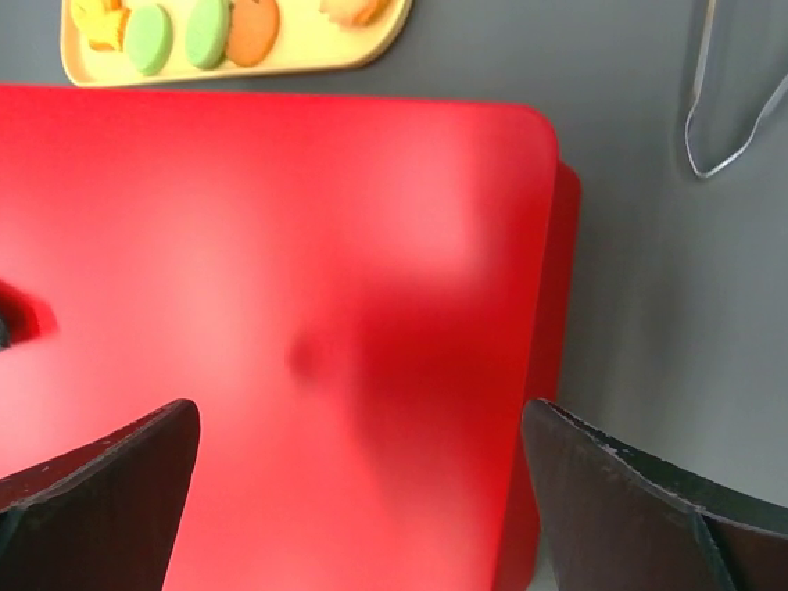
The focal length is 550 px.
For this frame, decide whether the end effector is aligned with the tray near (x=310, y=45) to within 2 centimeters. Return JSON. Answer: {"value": false}
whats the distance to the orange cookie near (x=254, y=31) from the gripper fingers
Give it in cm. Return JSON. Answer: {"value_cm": 25.8}
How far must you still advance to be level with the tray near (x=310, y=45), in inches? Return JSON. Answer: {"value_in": 9.1}
